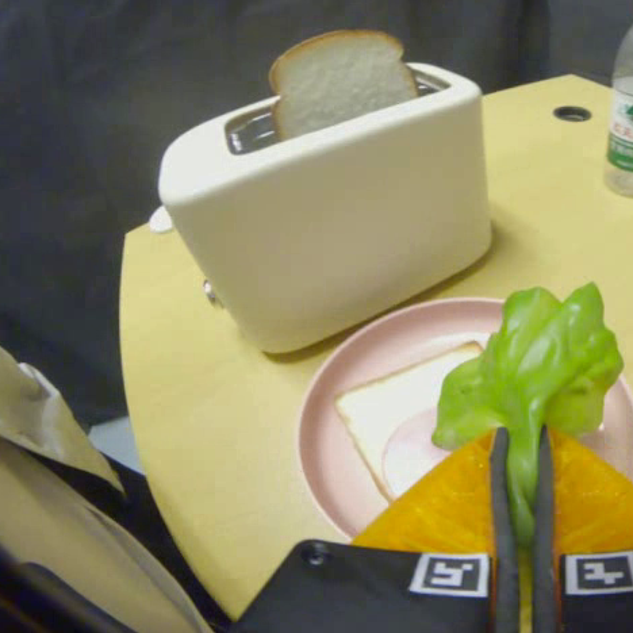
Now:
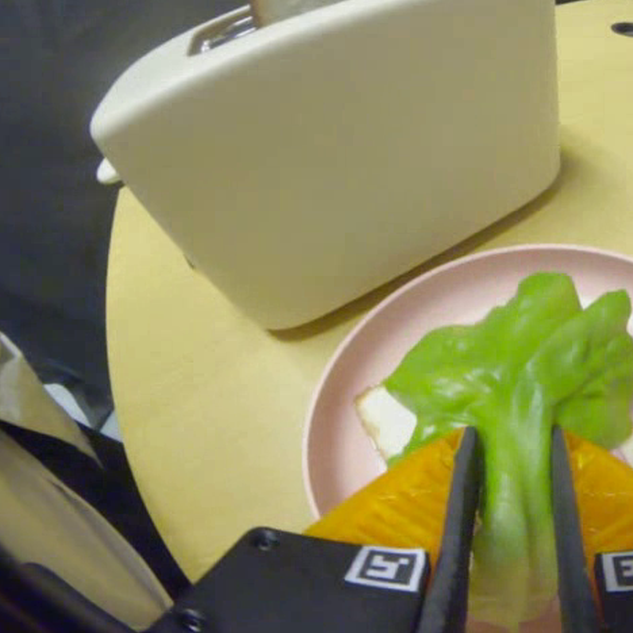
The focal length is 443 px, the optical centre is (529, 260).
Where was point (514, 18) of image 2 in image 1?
[454, 134]
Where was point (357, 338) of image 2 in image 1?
[333, 364]
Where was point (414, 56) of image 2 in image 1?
[383, 167]
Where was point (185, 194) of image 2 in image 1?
[226, 251]
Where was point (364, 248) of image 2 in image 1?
[343, 296]
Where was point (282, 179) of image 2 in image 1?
[292, 246]
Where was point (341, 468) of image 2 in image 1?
[321, 449]
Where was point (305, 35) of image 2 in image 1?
[313, 154]
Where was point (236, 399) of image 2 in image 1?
[237, 406]
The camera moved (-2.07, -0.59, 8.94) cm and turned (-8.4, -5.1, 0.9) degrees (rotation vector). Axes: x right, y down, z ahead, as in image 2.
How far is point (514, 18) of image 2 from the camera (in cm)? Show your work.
In image 1: (454, 134)
Lens distortion: too large to triangulate
Depth ≈ 16.7 cm
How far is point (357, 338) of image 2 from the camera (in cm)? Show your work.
In image 1: (333, 364)
Lens distortion: too large to triangulate
Depth ≈ 17.9 cm
